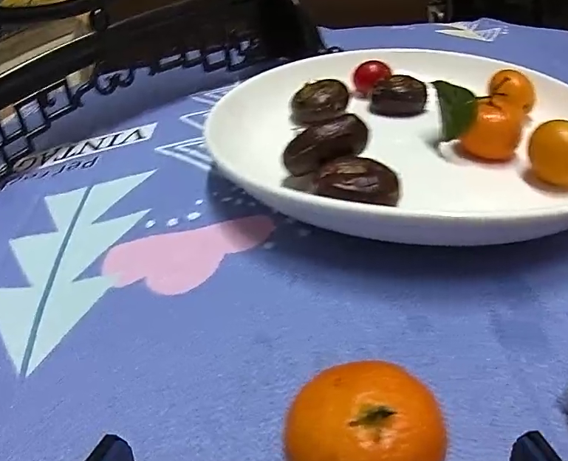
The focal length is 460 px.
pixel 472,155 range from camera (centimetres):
25.1
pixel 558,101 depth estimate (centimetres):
27.7
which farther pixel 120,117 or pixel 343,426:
pixel 120,117
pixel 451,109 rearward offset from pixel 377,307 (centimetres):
6.1
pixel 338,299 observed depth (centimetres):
18.2
